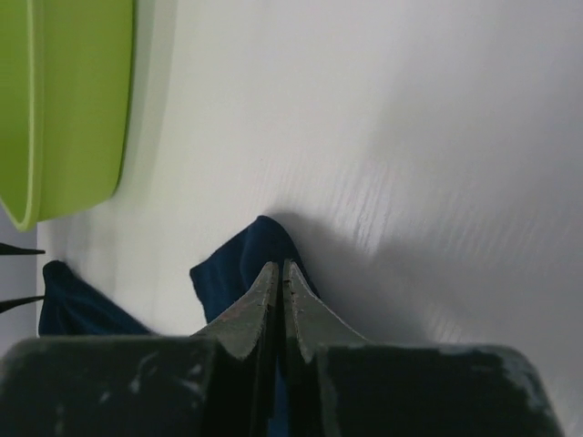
Which one is farther, camera-wise: the spot at 563,391 or the spot at 434,306? Answer: The spot at 434,306.
How far apart are the spot at 563,391 and the spot at 470,270 in real space, point to point, in mm? Answer: 45 millimetres.
Say the depth of the spot at 78,421. Measure in mm. Answer: 29 millimetres.
How far does the camera sit from the spot at 237,337, in mm? Answer: 74 millimetres.
Give me the depth of the spot at 451,137. Measure in mm. Answer: 130 millimetres.
Now find how far the spot at 517,95 is from the spot at 451,137. Measure in mm. Answer: 24 millimetres.
Say the depth of the spot at 470,270. Measure in mm. Answer: 129 millimetres.
